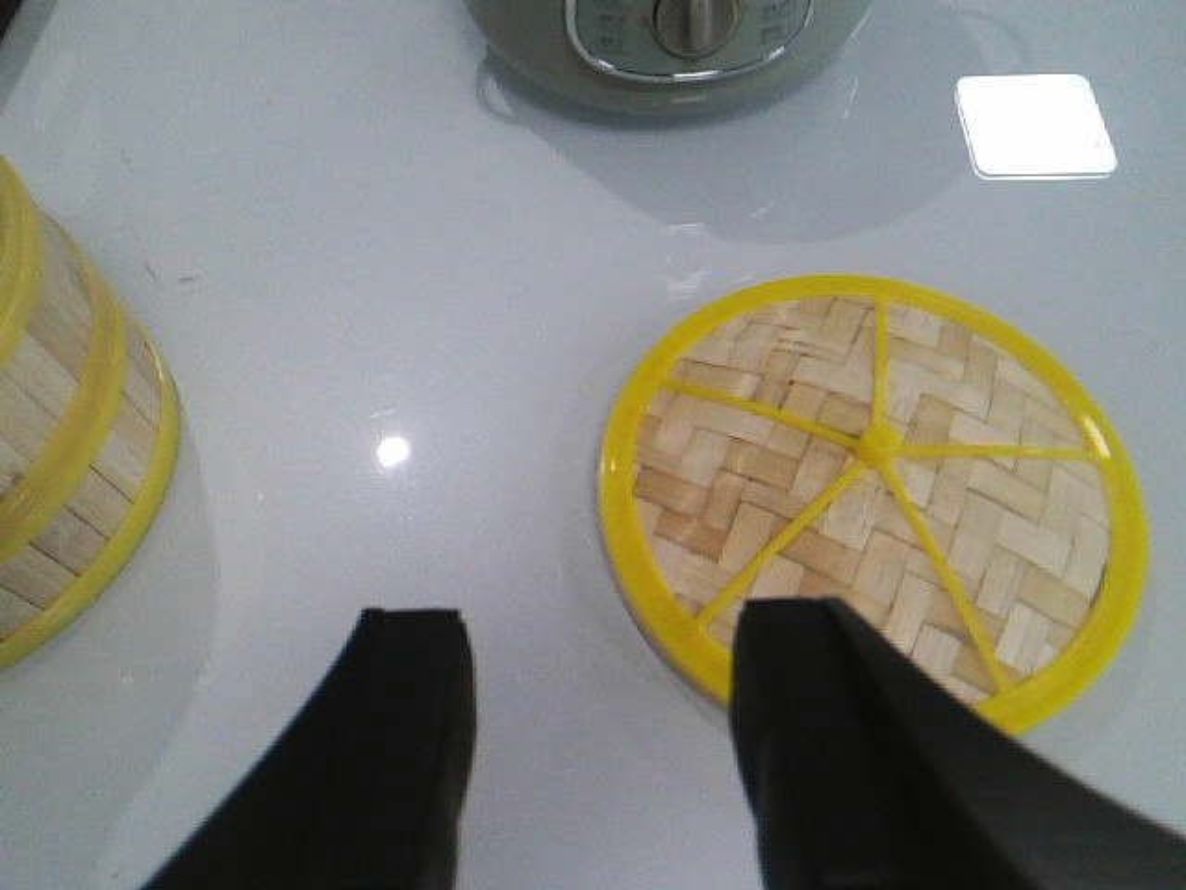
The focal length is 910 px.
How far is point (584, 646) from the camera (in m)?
0.37
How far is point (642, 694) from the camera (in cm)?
36.2
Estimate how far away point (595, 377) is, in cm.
44.0
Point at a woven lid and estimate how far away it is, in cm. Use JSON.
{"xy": [858, 440], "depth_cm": 37.0}
